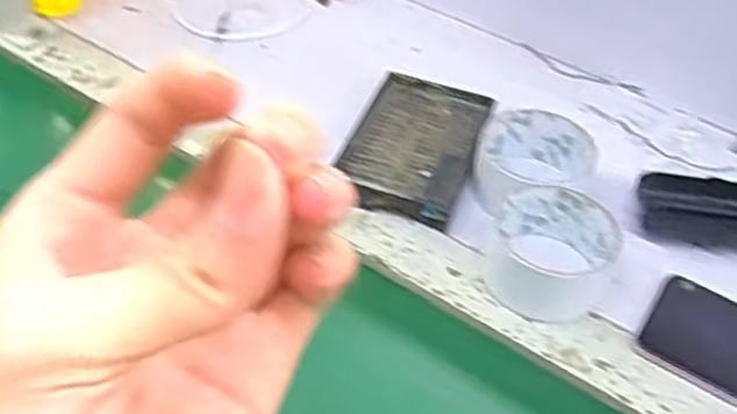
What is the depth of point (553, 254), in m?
0.49
